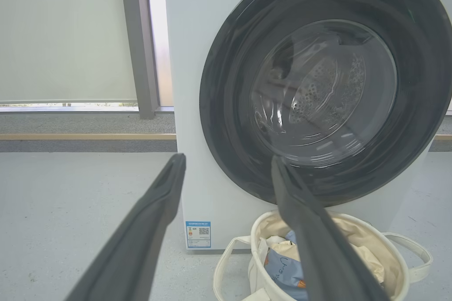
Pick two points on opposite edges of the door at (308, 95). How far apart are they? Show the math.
True span ≈ 46.9 cm
Endpoints: (200, 95), (450, 95)
Span in pixels = 450 - 200 = 250 px
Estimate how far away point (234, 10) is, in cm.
32.7
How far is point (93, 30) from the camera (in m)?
1.116
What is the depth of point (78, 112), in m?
1.204
